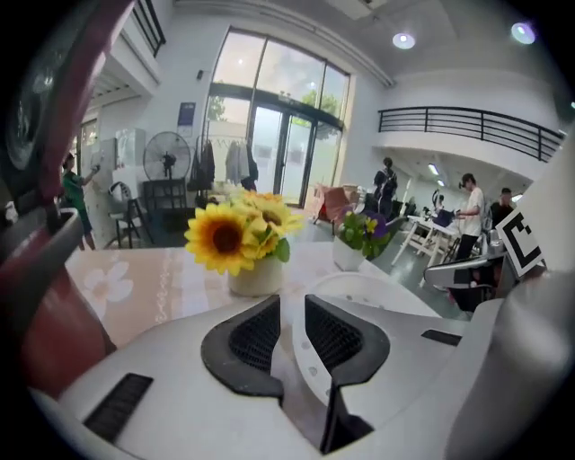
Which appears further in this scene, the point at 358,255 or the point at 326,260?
the point at 326,260

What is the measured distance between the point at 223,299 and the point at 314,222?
9.009 ft

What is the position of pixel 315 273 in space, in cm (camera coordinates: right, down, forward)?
(5.1, 9.6, 29.0)

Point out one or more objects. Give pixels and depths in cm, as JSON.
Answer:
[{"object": "steamer tray", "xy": [359, 290], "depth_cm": 23.7}]

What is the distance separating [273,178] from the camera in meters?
3.163

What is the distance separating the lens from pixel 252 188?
2611 mm

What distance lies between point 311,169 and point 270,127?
148.4 centimetres

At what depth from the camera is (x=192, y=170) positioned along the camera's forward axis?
2.096 metres

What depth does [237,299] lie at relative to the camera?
0.201m

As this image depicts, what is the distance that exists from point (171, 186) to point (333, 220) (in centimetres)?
273.5

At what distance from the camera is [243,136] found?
96.58 inches

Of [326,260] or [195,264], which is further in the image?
[326,260]

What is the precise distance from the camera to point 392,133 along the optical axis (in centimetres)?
303.6

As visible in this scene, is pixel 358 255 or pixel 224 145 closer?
pixel 358 255

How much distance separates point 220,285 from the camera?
0.221 metres

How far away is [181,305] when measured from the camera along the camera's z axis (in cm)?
16.5

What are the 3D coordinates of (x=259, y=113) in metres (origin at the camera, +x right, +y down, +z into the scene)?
(-0.720, -2.525, 2.391)

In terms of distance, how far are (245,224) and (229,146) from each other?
2.895 m
